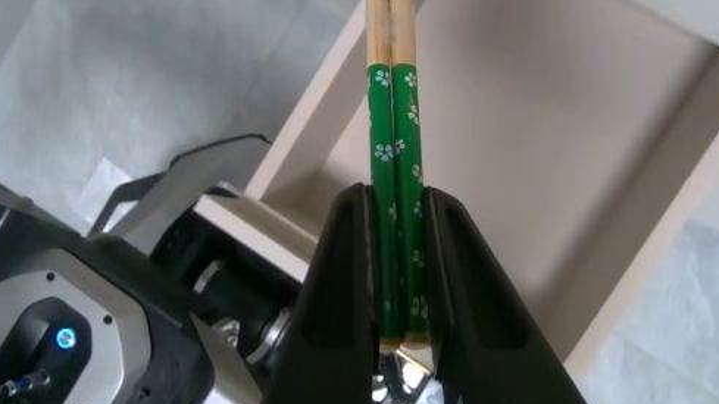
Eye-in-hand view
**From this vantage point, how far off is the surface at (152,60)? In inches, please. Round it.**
44 inches

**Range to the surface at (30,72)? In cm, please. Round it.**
120 centimeters

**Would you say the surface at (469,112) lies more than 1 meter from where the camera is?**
no

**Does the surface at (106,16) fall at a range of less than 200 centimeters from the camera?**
yes

